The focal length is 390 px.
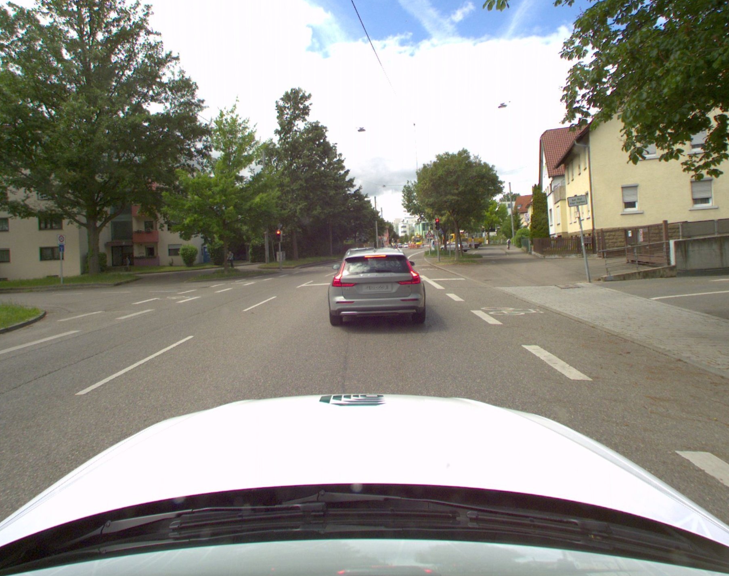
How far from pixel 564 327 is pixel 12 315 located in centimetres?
1355

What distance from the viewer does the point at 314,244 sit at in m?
54.7

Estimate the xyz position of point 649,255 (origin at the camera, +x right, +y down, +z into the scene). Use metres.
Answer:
(11.34, -1.33, 16.15)

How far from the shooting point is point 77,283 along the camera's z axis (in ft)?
74.3

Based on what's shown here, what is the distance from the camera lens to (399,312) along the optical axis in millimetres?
7469

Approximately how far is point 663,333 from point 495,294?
514 cm

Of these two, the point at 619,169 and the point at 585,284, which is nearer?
the point at 585,284

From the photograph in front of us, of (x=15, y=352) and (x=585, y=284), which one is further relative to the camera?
(x=585, y=284)

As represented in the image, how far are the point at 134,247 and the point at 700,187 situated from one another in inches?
1837

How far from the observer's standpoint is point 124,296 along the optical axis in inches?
636

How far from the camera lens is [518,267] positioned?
20355 millimetres

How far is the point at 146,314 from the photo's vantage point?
433 inches

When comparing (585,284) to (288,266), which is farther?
(288,266)

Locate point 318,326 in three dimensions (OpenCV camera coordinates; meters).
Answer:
(-0.92, 0.71, 7.70)

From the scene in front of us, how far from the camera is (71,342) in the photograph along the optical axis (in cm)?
765

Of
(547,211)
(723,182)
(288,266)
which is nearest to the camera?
(723,182)

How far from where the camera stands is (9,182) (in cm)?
2848

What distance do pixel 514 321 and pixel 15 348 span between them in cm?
954

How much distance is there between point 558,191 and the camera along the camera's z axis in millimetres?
34930

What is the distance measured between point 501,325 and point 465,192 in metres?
18.1

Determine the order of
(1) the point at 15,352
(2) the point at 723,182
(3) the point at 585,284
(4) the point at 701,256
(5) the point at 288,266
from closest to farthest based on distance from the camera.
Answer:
(1) the point at 15,352 < (3) the point at 585,284 < (4) the point at 701,256 < (2) the point at 723,182 < (5) the point at 288,266

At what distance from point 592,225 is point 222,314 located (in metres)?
24.1

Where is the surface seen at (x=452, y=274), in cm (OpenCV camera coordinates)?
(412, -70, 1870)
